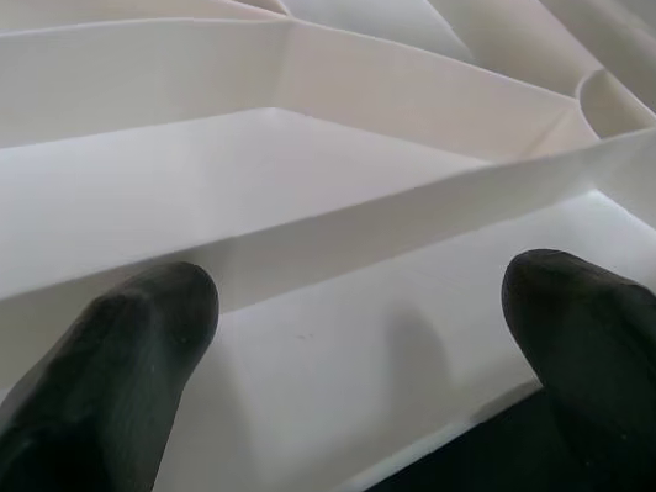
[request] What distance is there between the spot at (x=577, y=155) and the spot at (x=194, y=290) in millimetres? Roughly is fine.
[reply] Approx. 160 millimetres.
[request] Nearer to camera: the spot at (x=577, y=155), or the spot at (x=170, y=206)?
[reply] The spot at (x=170, y=206).
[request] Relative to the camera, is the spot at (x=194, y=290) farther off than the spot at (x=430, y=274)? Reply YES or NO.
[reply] NO.
